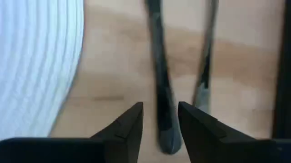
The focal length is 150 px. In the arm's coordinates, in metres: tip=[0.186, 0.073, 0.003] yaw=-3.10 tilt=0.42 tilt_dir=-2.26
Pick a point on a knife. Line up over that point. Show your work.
Knife: at (160, 92)
Spot straight below the gripper: (152, 103)
Gap right in the image ≈ 0.006 m
Gap up in the image ≈ 0.009 m
Image right, in the arm's axes = (cos(yaw), sin(yaw)) = (cos(-3.10), sin(-3.10)) = (-0.999, -0.042)
Image up, in the arm's axes = (-sin(yaw), cos(yaw)) = (0.042, -0.999)
Move = gap right * image right + gap up * image up = 0.006 * (-0.999, -0.042) + 0.009 * (0.042, -0.999) = (-0.006, -0.009) m
Target = tip + move = (0.186, 0.073) + (-0.006, -0.009) = (0.180, 0.064) m
Distance to move = sqrt((-0.006)^2 + (-0.009)^2) = 0.011 m
Already lined up (within 0.02 m)? 0.011 < 0.02, so yes
